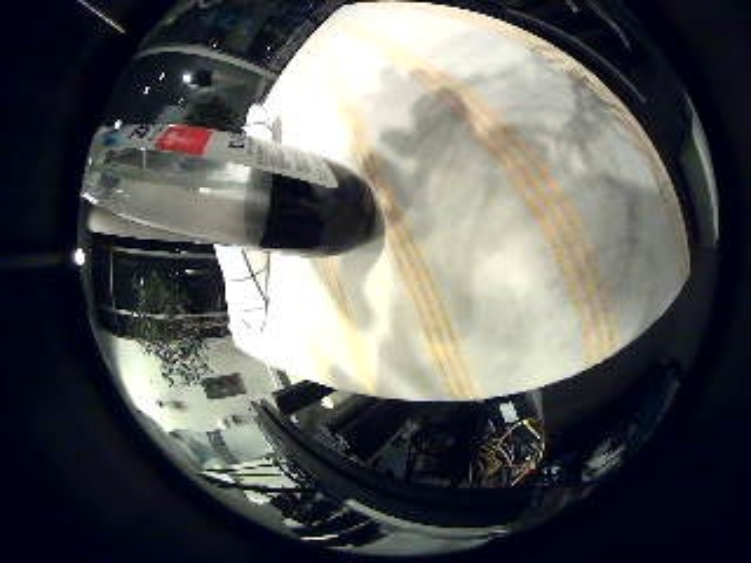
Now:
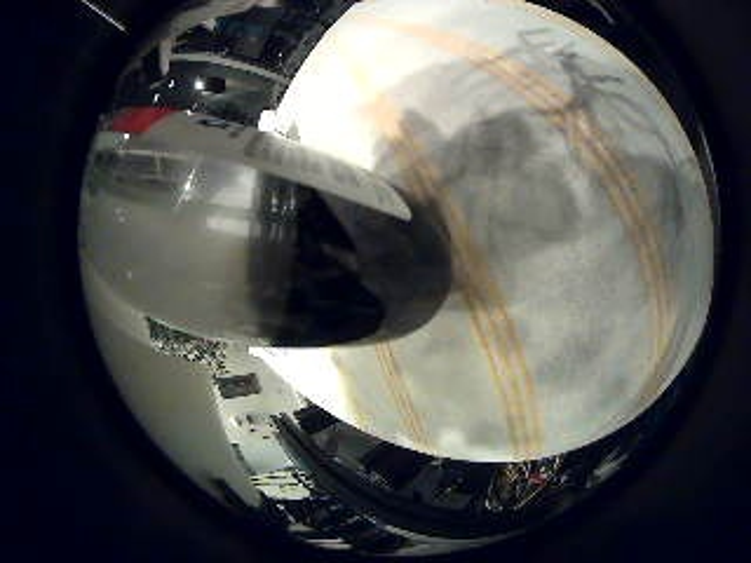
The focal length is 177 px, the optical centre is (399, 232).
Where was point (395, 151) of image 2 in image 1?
[359, 143]
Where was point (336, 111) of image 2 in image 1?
[318, 111]
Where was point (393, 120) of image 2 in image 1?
[359, 120]
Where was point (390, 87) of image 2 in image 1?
[360, 94]
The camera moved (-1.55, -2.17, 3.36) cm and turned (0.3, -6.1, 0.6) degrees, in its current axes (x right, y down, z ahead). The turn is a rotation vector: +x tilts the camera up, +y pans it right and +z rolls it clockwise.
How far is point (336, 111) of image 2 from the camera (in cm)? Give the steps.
Same point in image 1: (318, 111)
Lens distortion: too large to triangulate
Depth ≈ 14.8 cm
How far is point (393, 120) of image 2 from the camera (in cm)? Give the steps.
Same point in image 1: (359, 120)
Lens distortion: too large to triangulate
Depth ≈ 9.8 cm
